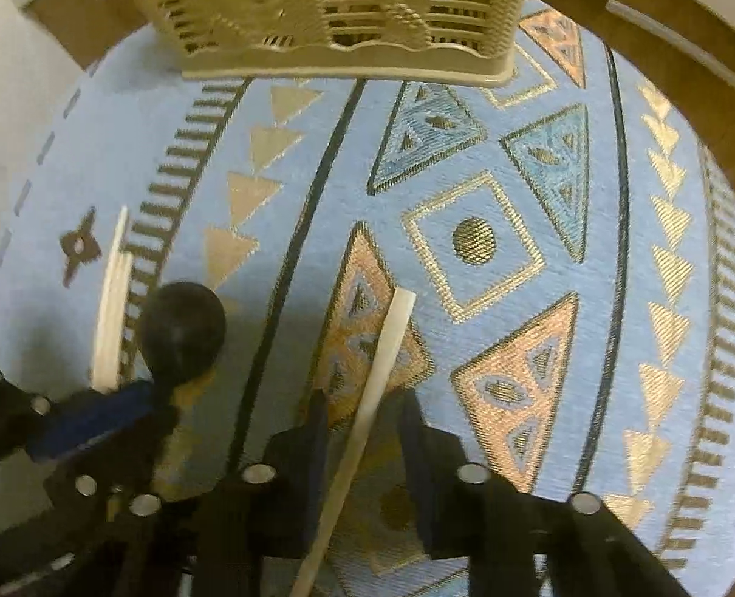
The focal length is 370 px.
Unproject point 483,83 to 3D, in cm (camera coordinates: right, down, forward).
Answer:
(5.6, -10.4, 15.3)

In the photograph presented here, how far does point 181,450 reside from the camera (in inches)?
5.22

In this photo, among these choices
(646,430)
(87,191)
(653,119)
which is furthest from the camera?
(87,191)

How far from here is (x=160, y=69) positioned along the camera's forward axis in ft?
0.606

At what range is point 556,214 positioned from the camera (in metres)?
0.139

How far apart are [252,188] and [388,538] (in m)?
0.154

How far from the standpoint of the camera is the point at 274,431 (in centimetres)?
13.1

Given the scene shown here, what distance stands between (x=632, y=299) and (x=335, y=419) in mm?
130

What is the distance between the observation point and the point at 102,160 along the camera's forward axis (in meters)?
0.173

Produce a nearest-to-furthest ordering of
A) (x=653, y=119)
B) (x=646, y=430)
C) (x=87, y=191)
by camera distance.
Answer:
(x=646, y=430), (x=653, y=119), (x=87, y=191)

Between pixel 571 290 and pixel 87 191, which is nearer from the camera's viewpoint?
pixel 571 290

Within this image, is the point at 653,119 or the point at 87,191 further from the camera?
the point at 87,191

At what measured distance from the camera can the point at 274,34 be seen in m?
0.140

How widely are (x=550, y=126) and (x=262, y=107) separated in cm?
13.9

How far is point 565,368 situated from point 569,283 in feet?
0.109

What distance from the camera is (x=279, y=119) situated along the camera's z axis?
161 millimetres

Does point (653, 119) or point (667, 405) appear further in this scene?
point (653, 119)

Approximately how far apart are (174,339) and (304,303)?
0.051 m

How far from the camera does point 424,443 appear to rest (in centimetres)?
9.0

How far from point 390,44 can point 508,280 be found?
4.57 inches

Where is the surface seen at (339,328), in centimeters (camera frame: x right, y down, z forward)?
(-1.0, 1.1, 13.7)

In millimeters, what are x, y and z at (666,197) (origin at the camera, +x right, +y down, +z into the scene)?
(147, -51, 135)

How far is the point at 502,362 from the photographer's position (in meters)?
0.129
